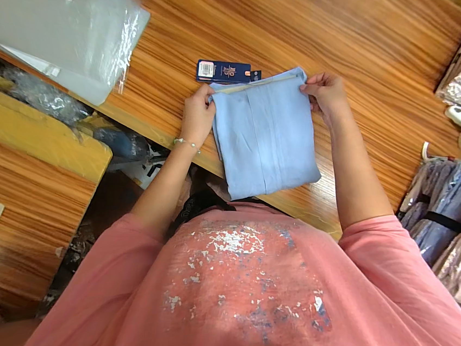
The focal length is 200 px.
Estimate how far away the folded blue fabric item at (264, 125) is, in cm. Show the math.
Opposite edges: (252, 81), (273, 193)
Real span ≈ 25.2 cm
Span in the image = sqrt((273 - 252)^2 + (193 - 81)^2) = 114 px
Depth = focal length * real span / span in the image = 200 * 25.2 / 114 = 44.2 cm
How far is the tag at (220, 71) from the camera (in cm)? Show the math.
Opposite edges: (196, 70), (249, 74)
Real span ≈ 12.1 cm
Span in the image = sqrt((249 - 196)^2 + (74 - 70)^2) = 53 px
Depth = focal length * real span / span in the image = 200 * 12.1 / 53 = 45.7 cm
